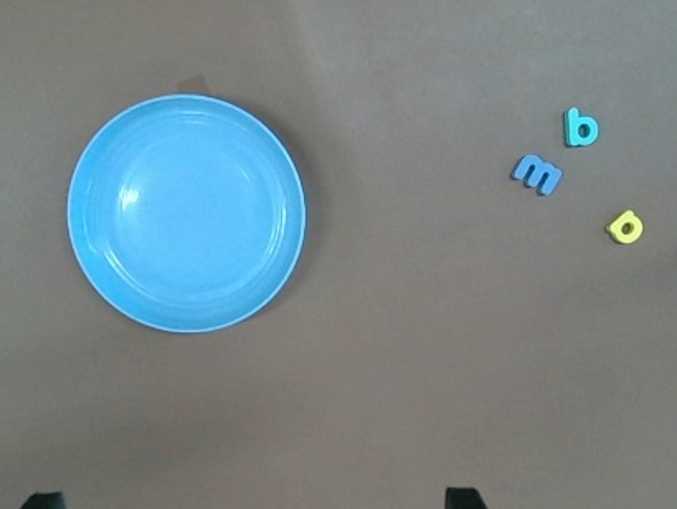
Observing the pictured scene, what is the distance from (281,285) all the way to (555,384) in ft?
0.866

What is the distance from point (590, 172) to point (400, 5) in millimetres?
216

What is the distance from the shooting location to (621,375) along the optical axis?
588mm

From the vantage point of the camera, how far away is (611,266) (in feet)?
1.888

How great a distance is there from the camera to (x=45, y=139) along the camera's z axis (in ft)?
1.751

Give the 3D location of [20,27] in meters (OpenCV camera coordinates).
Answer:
(-0.267, -0.191, 0.521)

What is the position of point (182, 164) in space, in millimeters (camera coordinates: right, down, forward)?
(-133, -77, 537)

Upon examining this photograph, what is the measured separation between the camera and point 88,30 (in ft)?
1.722

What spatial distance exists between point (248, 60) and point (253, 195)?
11.4cm

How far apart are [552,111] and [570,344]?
0.205 m

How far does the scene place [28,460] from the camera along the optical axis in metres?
0.567

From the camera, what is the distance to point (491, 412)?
0.586 metres

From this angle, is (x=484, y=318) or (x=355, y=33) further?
(x=484, y=318)

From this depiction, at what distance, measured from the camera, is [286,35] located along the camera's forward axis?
0.535 meters

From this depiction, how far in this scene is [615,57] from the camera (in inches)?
21.79

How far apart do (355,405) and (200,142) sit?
269 millimetres

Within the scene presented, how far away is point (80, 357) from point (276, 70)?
0.306 m

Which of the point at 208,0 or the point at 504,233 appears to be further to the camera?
the point at 504,233

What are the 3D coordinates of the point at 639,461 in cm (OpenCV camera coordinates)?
(27.6, 19.0, 60.0)

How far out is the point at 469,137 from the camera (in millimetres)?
555

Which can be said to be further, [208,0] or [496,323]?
[496,323]
